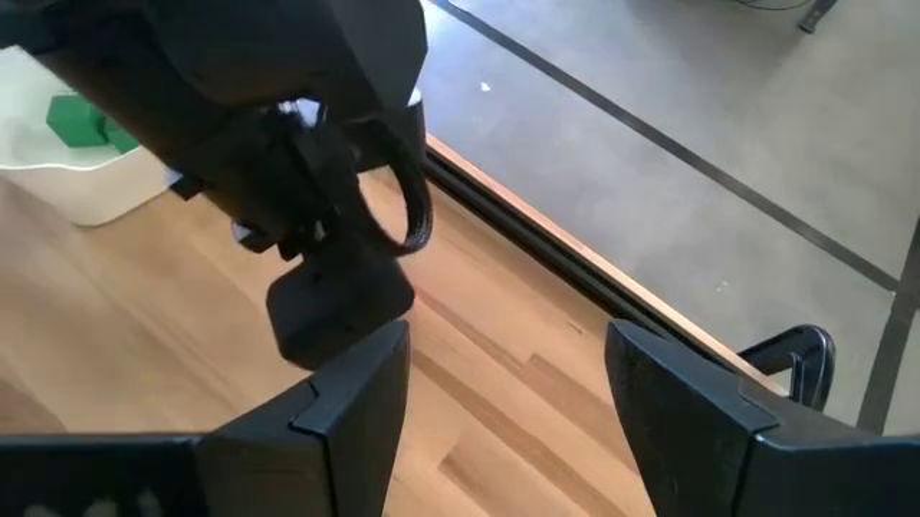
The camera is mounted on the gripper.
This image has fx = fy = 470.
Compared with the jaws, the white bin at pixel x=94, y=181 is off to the left.
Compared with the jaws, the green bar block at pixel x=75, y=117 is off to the left.
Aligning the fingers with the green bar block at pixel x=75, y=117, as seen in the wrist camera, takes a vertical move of 32 millimetres up.
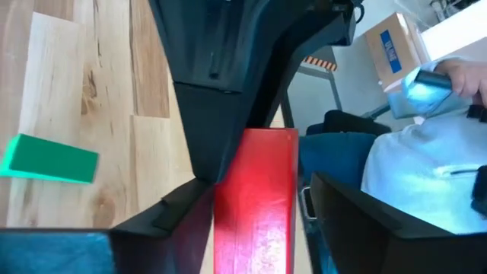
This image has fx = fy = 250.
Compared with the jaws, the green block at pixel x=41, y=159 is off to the left.
